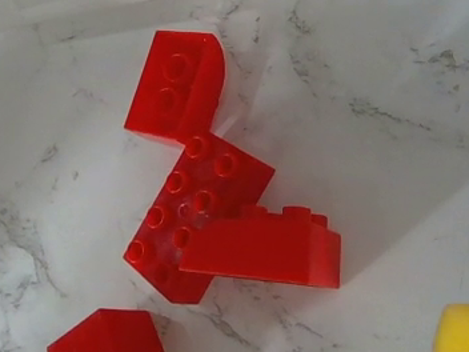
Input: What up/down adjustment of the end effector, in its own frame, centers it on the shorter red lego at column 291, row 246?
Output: 1.2 in down
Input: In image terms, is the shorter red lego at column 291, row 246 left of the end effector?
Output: No
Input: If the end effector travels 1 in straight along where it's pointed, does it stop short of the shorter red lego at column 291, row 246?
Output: Yes
